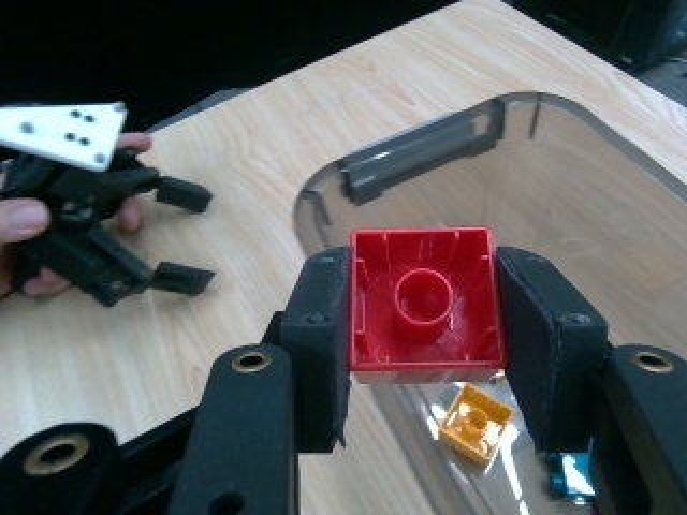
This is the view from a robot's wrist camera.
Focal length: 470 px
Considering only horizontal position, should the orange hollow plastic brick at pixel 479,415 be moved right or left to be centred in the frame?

Left

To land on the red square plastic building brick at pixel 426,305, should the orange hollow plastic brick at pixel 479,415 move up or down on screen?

Up

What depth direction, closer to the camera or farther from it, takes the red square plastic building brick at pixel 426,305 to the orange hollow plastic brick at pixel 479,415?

Farther

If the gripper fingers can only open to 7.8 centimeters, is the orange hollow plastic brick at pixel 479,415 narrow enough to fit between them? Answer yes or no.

Yes

